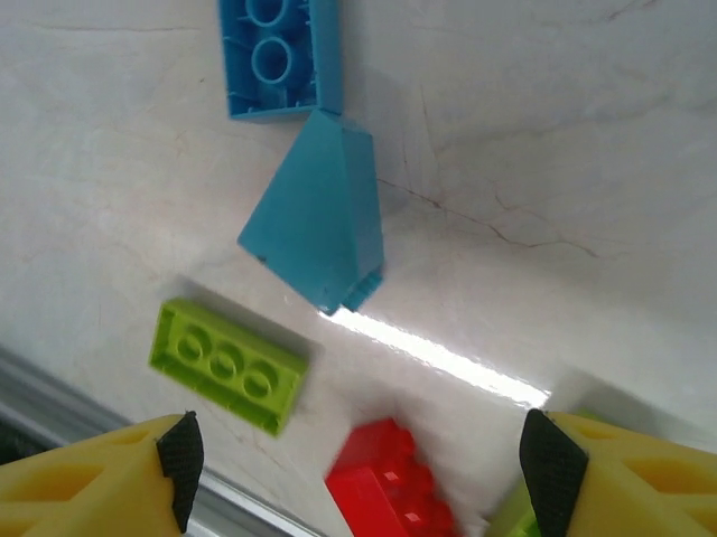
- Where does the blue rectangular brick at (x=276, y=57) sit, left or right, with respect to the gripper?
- It's left for the blue rectangular brick at (x=276, y=57).
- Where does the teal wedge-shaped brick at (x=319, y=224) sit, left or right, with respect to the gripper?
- It's left for the teal wedge-shaped brick at (x=319, y=224).
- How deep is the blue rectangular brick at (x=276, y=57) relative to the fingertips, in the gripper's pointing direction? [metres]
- That'd be 0.08 metres.
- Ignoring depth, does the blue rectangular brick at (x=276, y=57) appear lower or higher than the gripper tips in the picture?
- The blue rectangular brick at (x=276, y=57) is higher in the picture.
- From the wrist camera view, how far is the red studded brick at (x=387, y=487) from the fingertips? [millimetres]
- Around 61 millimetres, I'd say.
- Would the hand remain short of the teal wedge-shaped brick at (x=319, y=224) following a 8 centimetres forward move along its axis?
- No.
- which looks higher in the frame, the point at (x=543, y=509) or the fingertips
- In the frame, the fingertips appear higher than the point at (x=543, y=509).
